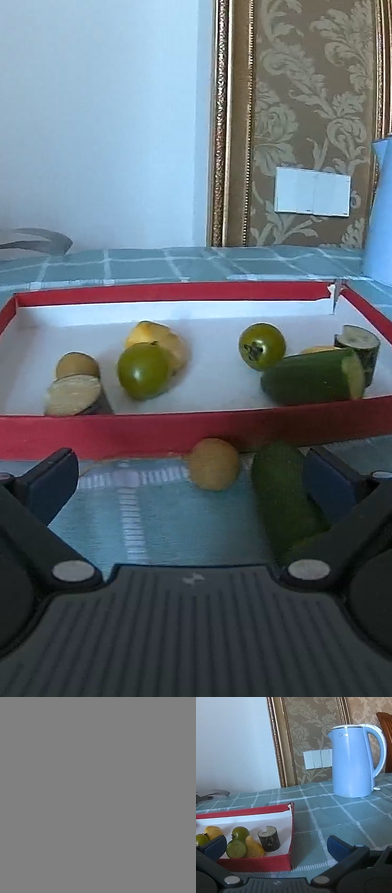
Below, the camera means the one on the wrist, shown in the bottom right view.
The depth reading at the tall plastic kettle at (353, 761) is 0.46 m.
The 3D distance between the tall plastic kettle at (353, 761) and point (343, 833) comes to 0.26 m.
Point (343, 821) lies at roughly 0.34 m from the camera.
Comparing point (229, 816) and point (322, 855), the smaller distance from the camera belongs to point (322, 855).
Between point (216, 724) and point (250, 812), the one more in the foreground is point (250, 812).
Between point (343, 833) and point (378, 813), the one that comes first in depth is point (343, 833).
